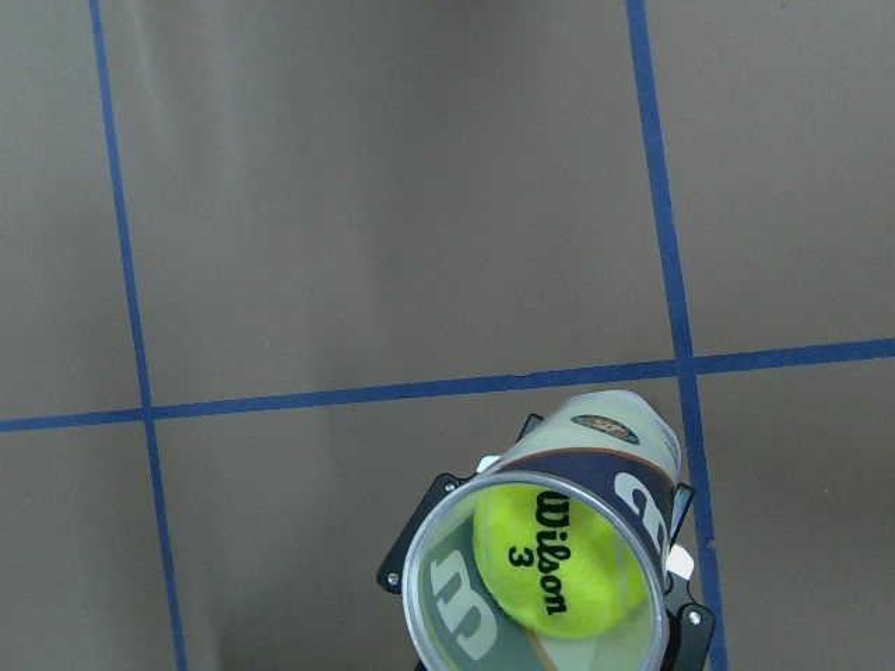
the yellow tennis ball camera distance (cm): 20.3
